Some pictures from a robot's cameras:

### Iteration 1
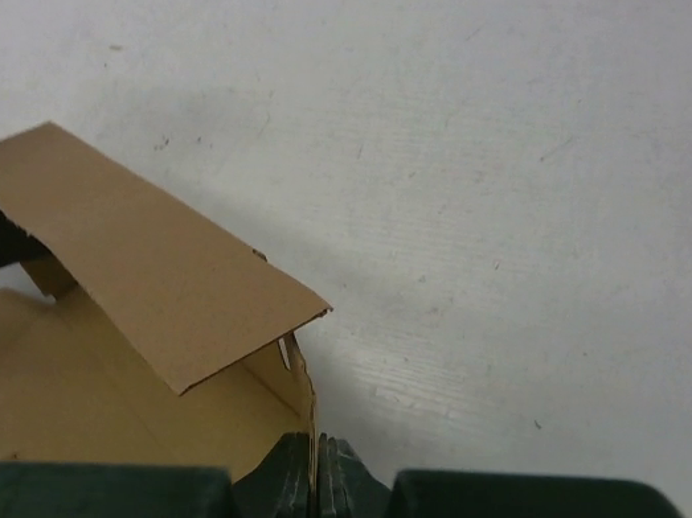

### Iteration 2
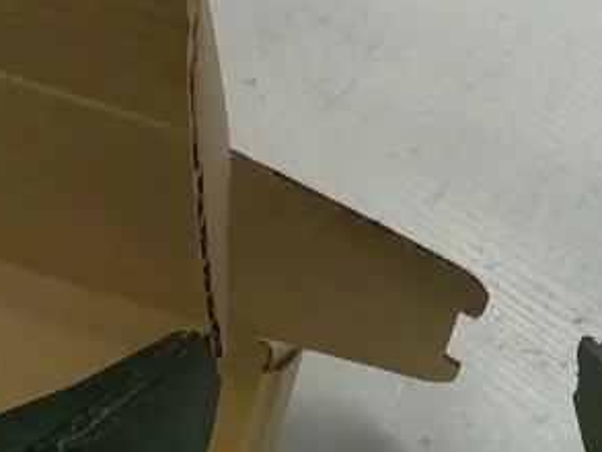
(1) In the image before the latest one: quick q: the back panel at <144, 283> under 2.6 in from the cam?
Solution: no
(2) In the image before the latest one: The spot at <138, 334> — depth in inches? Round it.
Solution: Roughly 5 in from the viewpoint.
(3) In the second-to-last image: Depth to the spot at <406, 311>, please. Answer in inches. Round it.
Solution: That's 11 in.
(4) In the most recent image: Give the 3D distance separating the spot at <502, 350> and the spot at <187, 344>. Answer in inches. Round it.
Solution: About 7 in.
